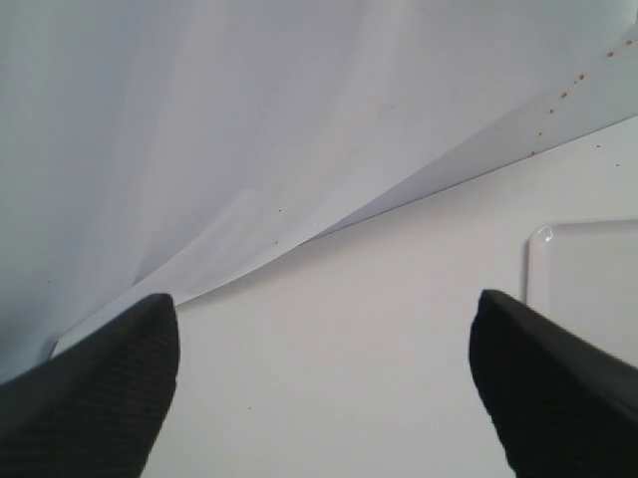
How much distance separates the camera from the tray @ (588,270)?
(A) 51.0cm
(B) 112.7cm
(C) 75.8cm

A

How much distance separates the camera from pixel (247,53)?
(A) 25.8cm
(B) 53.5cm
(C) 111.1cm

B

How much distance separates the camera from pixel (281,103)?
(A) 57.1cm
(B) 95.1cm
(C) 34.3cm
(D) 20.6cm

A

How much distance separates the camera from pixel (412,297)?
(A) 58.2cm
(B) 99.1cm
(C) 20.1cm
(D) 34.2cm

A

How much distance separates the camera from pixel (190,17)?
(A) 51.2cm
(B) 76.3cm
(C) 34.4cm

A

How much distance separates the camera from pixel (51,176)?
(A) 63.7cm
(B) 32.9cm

A

